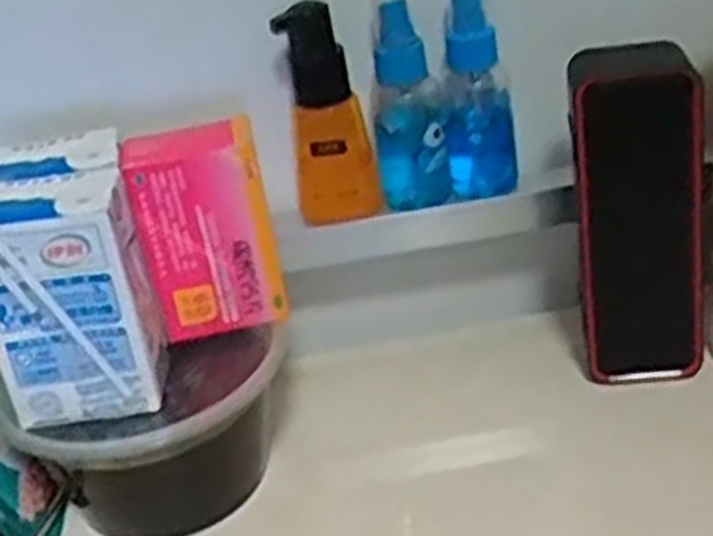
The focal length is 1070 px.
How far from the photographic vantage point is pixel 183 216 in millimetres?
500

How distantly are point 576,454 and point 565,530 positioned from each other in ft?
0.146

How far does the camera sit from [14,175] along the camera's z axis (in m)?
0.483

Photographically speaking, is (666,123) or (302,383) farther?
(302,383)

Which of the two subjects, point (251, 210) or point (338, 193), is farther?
point (338, 193)

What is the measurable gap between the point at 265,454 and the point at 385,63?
21.4 cm

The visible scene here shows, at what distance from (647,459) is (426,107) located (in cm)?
21.7

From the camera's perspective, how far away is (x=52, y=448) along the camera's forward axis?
493 mm

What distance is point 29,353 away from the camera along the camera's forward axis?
47.4cm

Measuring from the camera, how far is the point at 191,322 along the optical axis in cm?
52.7

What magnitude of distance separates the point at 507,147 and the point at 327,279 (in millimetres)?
130

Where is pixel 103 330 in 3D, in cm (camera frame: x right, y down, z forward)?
(-11.0, 2.7, 47.0)

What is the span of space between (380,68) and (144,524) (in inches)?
10.59

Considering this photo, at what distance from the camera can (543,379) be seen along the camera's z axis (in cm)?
56.6

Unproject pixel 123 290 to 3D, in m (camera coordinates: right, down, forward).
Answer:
(-0.099, 0.010, 0.461)

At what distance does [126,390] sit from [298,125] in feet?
0.560

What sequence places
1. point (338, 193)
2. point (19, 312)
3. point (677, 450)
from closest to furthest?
point (19, 312) < point (677, 450) < point (338, 193)

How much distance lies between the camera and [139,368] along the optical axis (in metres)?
0.482

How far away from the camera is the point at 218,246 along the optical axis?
0.510 meters

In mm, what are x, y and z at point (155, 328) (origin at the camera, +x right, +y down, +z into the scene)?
(-93, 28, 502)

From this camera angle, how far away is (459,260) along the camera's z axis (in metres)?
0.627

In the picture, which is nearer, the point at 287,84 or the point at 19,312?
the point at 19,312

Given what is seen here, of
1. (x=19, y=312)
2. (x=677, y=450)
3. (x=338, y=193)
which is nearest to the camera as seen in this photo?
(x=19, y=312)
